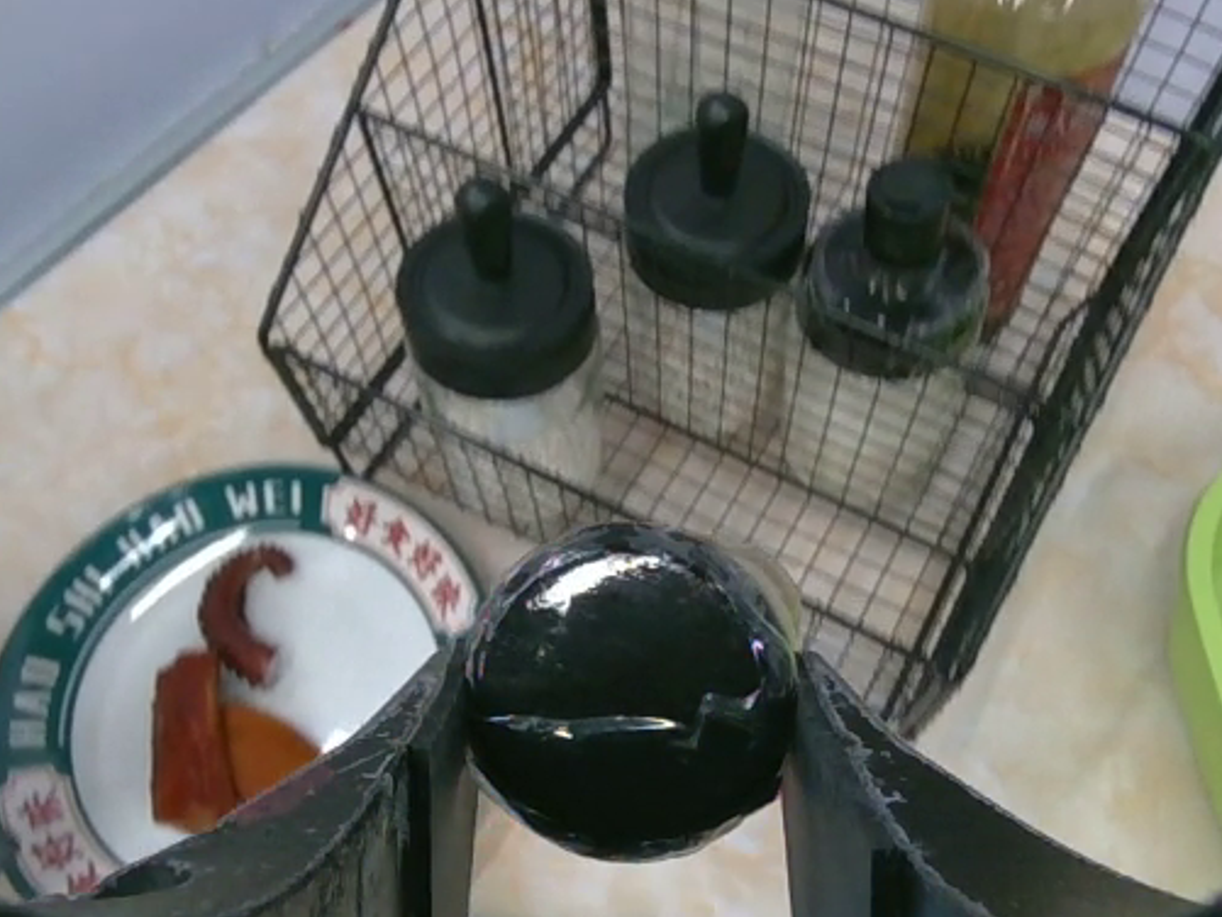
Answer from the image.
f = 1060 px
If a gripper meant to grasp the leftmost of the small black-capped jar @ (x=891, y=301) or the shaker @ (x=496, y=276) in the image slipped onto the other one, which did it end up grasping? Return JSON. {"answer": "the small black-capped jar"}
To shift a zoomed-in viewing window from the shaker @ (x=496, y=276) over to the small black-capped jar @ (x=891, y=301), would the window move left or right? Return JSON. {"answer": "right"}
